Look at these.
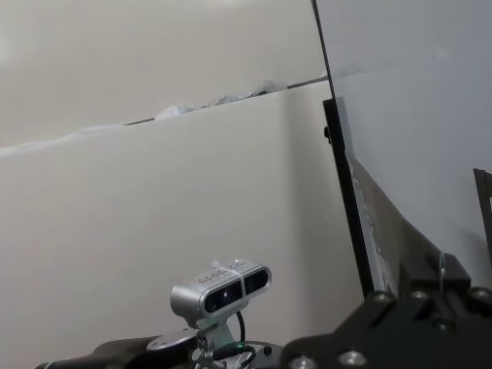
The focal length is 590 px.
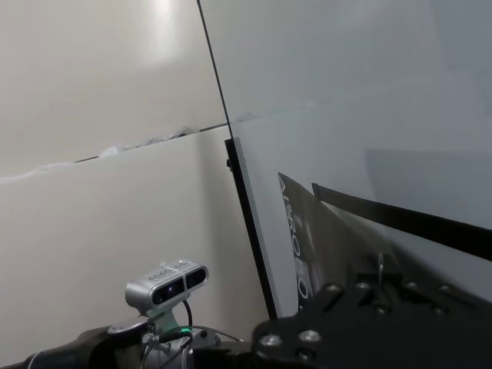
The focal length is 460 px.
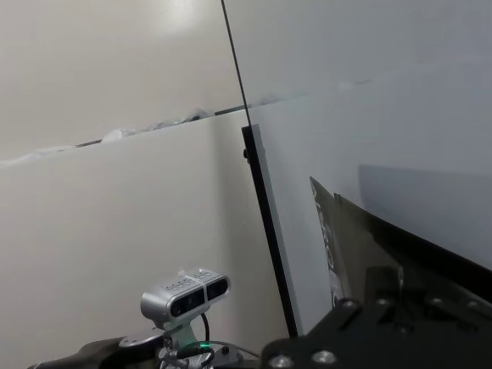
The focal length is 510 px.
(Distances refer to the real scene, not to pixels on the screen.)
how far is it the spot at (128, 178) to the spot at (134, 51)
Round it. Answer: 31 centimetres.
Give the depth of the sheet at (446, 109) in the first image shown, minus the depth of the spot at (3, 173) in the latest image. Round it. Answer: -73 centimetres.
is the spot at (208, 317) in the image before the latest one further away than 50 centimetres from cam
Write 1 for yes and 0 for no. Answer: 1
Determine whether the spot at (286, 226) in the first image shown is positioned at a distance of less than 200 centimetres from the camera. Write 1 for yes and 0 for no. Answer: 1
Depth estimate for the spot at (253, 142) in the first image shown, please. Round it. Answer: 107 centimetres.
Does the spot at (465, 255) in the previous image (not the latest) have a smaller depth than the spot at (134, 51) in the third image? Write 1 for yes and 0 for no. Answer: 1
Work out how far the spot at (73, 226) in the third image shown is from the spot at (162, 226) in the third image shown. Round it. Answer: 20 centimetres.
